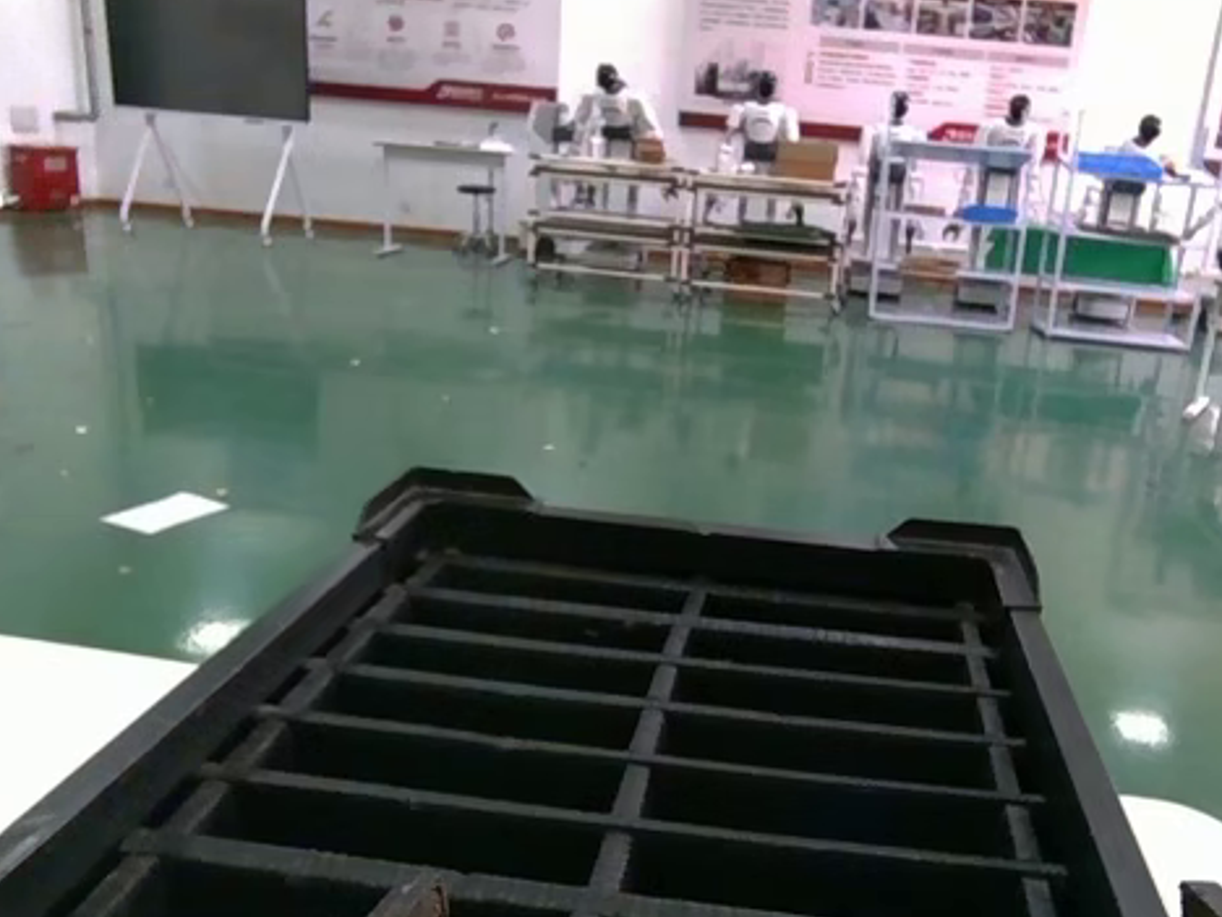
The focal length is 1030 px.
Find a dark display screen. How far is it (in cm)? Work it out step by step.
Pixel: (210, 48)
Edges: (108, 43), (306, 58)
Size in pixels = sqrt((306 - 108)^2 + (58 - 43)^2) = 199 px
Physical size ≈ 137.3 cm
Distance from the camera = focal length * physical size / size in pixels = 1030 * 137.3 / 199 = 710.6 cm
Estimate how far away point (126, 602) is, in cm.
222.1
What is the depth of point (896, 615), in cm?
52.5
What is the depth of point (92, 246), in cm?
658.1
